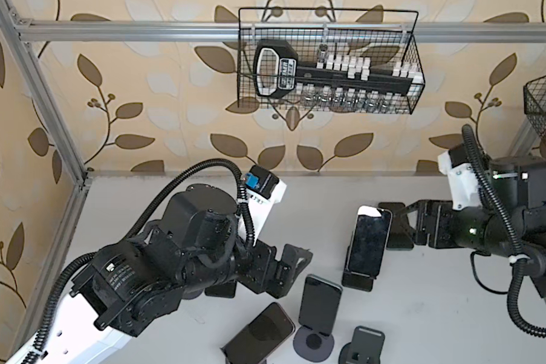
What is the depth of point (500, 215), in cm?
48.8
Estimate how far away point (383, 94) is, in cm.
87.9
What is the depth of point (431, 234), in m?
0.61
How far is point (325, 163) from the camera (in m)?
1.25
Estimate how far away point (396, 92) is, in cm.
87.4
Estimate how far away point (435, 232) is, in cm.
60.9
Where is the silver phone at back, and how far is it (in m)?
(366, 257), 0.954 m
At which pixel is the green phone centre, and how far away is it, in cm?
(322, 297), 79.7 cm
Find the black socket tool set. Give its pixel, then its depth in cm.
(279, 72), 86.3 cm
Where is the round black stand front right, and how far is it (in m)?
(353, 361), 0.845 m
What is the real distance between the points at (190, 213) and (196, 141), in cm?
80.0
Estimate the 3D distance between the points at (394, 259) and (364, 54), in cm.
48.3
